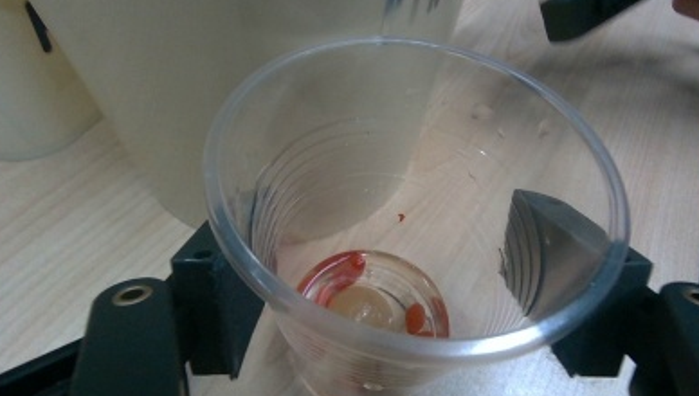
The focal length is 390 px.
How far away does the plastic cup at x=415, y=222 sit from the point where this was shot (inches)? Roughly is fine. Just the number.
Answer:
6
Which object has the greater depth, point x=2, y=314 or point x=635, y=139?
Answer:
point x=635, y=139
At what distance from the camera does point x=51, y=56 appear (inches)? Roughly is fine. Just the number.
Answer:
7
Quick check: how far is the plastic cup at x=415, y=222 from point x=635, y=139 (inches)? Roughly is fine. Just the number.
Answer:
6
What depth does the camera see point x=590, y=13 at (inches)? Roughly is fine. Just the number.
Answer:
7
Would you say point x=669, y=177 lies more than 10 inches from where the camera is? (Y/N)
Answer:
N
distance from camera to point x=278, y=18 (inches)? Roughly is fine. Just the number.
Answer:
4
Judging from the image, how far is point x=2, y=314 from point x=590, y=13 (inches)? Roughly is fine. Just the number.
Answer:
10
